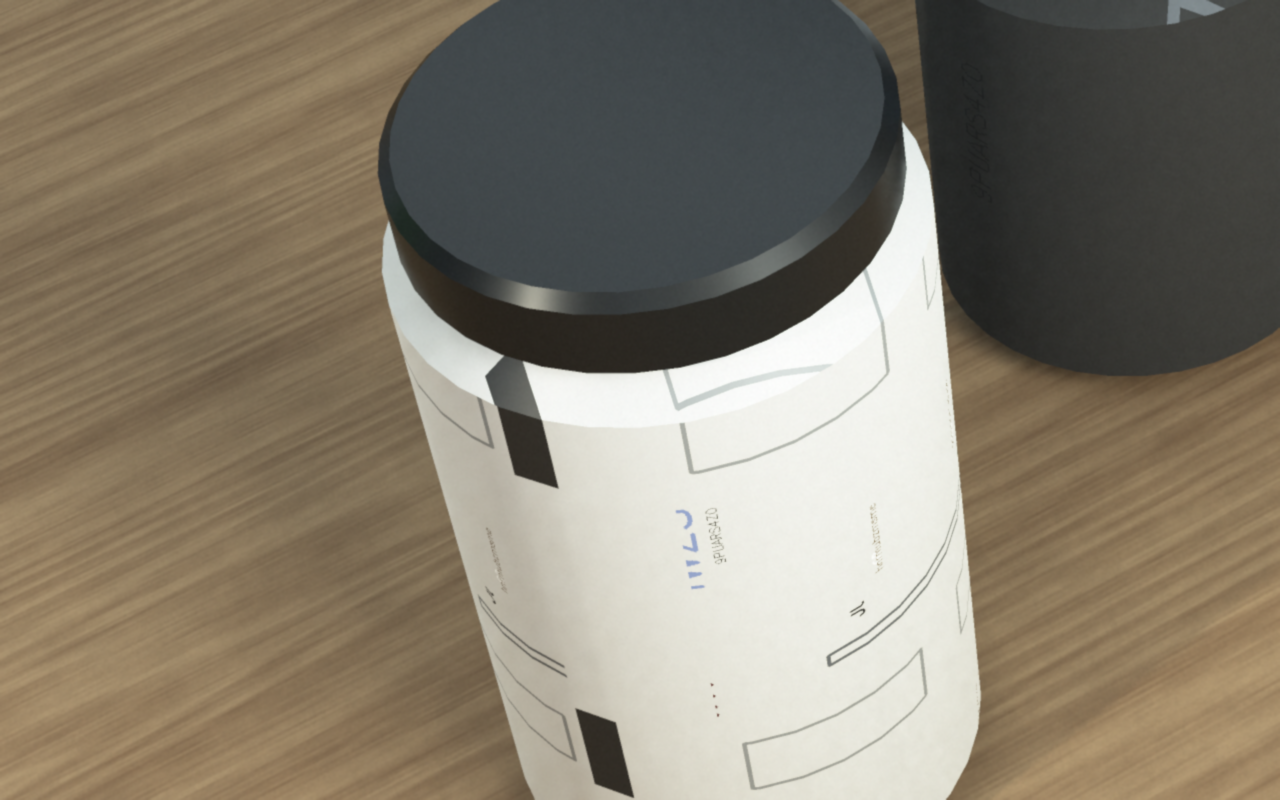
<question>From the camera, how far is pixel (1034, 205)? (Unit: cm)</question>
<answer>The distance from the camera to pixel (1034, 205) is 51 cm.</answer>
<question>Depth of the jar at pixel (689, 396) from the viewer? (Unit: cm)</question>
<answer>From the lens, the jar at pixel (689, 396) is about 39 cm away.</answer>
<question>Where along the depth axis is pixel (379, 536), counting from the camera? (Unit: cm)</question>
<answer>The distance from the camera to pixel (379, 536) is 54 cm.</answer>
<question>Which sits closer to the camera, pixel (415, 168) or pixel (963, 472), in this frame?</question>
<answer>Between pixel (963, 472) and pixel (415, 168), the nearer to the camera turns out to be pixel (415, 168).</answer>
<question>Find the depth of pixel (759, 493). (Unit: cm)</question>
<answer>From the lens, pixel (759, 493) is about 40 cm away.</answer>
<question>Please give distance of the jar at pixel (689, 396) from pixel (963, 472). (Unit: cm)</question>
<answer>Between the jar at pixel (689, 396) and pixel (963, 472), the distance is 15 cm.</answer>
<question>depth from camera for pixel (835, 104)
(Unit: cm)</question>
<answer>The depth of pixel (835, 104) is 40 cm.</answer>
